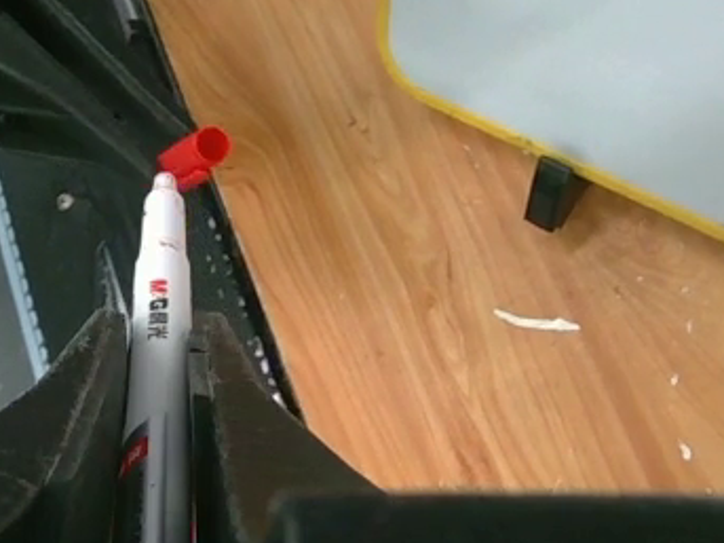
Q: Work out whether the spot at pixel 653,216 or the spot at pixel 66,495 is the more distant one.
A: spot at pixel 653,216
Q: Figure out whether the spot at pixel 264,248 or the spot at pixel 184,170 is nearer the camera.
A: spot at pixel 184,170
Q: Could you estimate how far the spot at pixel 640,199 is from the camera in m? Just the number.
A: 0.361
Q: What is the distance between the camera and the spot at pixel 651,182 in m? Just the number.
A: 0.353
